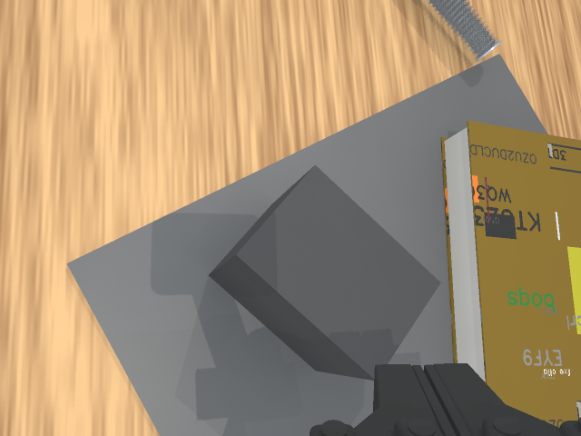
[request] Straight-line distance, the spot at pixel (64, 398) to the block located at (327, 279), in centimetres? Roughly is fine. Digits only.
[reply] 11
[request] what is distance of the block located at (327, 279) to the camera
I need it in centimetres. Roughly is fine. Digits only.
[reply] 16
[request] Which lies at a shorter distance from the camera: the spot at pixel (116, 132) or the spot at pixel (371, 232)?
[reply] spot at pixel (371, 232)
